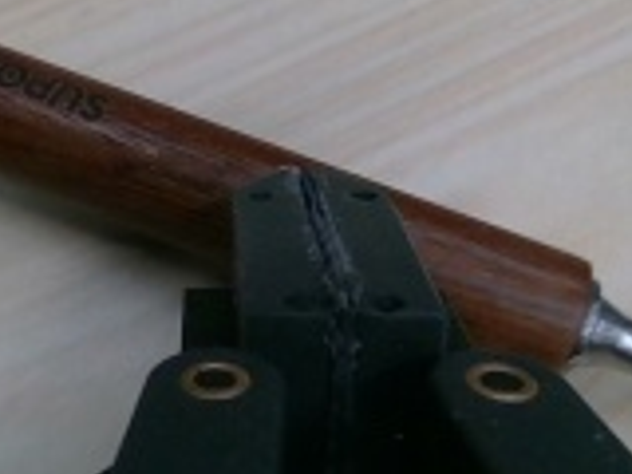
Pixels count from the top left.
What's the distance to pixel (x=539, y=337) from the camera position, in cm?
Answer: 9.9 centimeters
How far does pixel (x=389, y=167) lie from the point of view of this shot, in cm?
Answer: 14.0 centimeters
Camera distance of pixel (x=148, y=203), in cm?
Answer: 9.7 centimeters
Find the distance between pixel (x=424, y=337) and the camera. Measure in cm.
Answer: 7.6 centimeters
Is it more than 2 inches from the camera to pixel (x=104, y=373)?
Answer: Yes
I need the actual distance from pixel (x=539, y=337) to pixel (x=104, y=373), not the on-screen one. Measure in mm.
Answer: 59 millimeters
